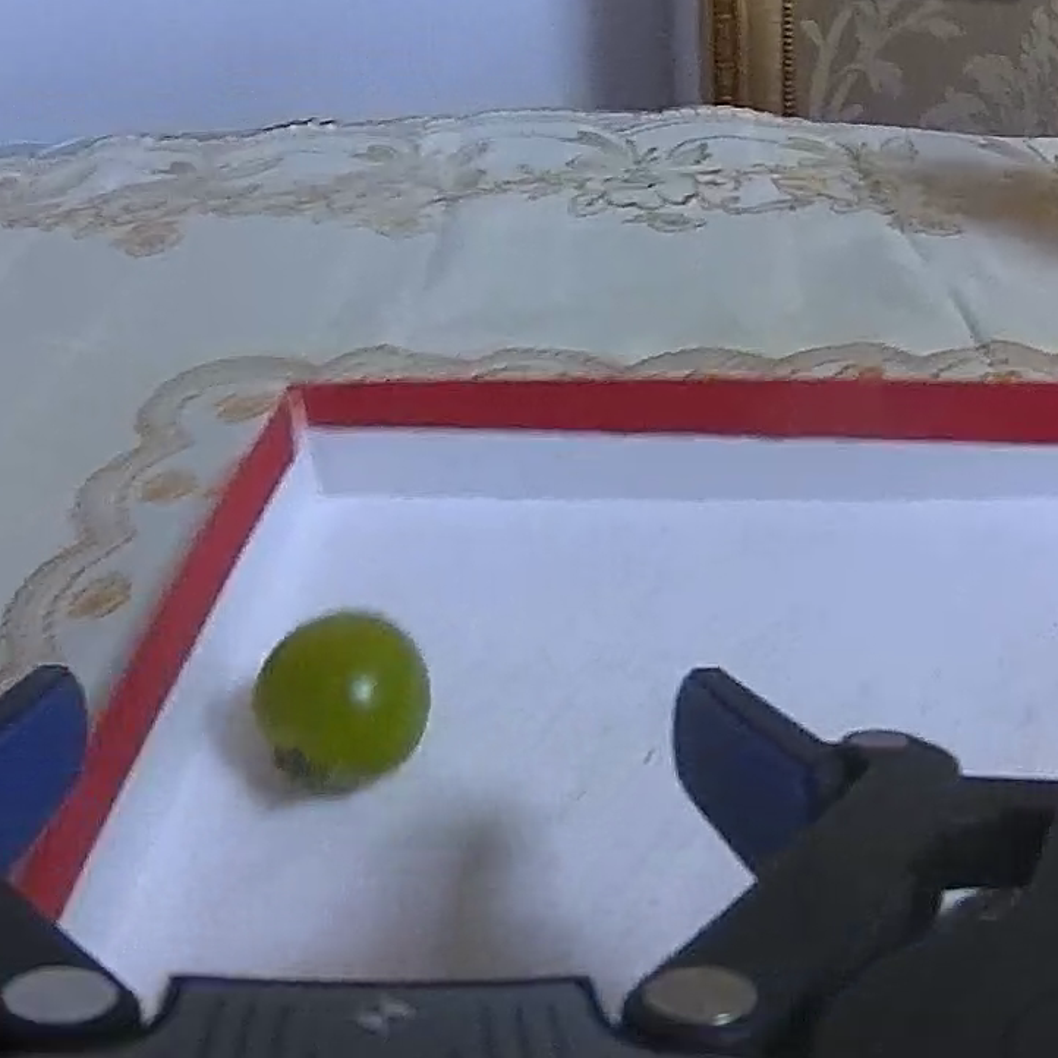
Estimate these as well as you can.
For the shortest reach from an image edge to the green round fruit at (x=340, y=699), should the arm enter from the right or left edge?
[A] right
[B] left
B
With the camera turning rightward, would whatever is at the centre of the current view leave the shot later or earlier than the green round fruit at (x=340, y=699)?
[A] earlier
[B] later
B
